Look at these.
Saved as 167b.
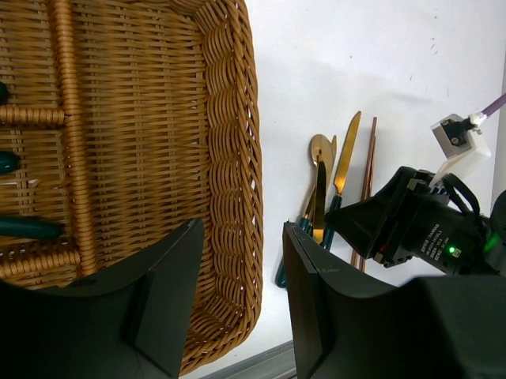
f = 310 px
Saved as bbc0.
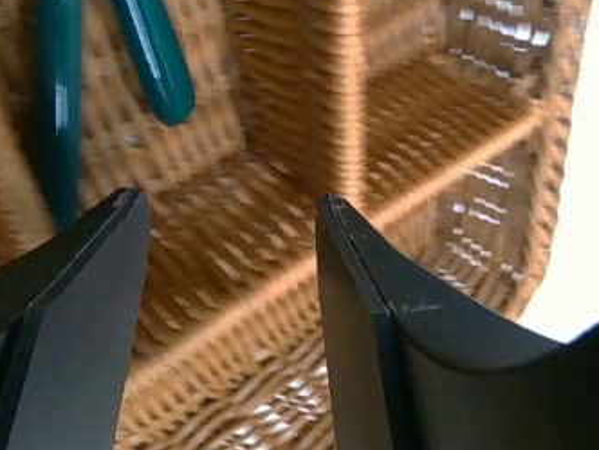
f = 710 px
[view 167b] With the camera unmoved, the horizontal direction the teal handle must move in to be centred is right.
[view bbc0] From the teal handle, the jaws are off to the right as seen in the photo.
